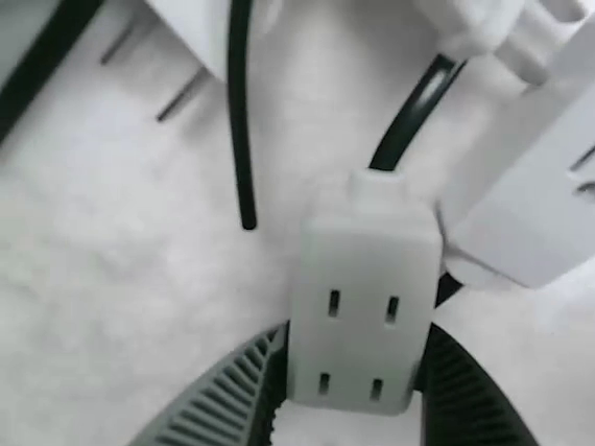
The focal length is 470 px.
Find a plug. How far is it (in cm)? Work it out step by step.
Position in the image: (372, 242)
Edges: (296, 279), (434, 302)
Size in pixels = √((434 − 296)² + (302 − 279)²) = 140 px
True size ≈ 2.8 cm
Distance from the camera = focal length × true size ÷ size in pixels = 470 × 2.8 ÷ 140 = 9.4 cm
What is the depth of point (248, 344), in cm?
10.9
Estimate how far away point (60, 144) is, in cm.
10.0
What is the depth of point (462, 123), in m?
0.103
